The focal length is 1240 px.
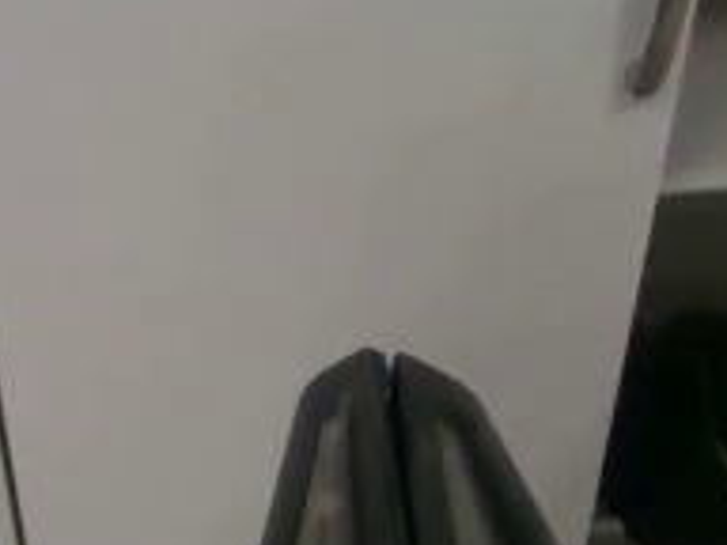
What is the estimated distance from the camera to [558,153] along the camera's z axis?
0.480 m

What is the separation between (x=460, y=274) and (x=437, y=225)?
2.5cm

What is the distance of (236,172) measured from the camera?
452 millimetres

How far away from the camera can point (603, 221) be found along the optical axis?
0.500 m

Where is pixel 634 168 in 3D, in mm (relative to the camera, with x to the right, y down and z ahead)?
(102, -38, 492)

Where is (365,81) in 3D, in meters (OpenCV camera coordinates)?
(-0.001, -0.065, 0.446)

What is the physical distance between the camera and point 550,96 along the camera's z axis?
0.467 meters

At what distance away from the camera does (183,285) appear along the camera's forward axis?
1.547ft

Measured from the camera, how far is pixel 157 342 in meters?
0.483

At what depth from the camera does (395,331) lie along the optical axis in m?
0.501

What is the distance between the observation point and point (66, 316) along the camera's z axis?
46.9 cm

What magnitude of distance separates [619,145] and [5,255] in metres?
0.232

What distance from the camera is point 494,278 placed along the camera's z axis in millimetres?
501

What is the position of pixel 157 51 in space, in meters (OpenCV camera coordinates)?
(-0.069, -0.072, 0.421)
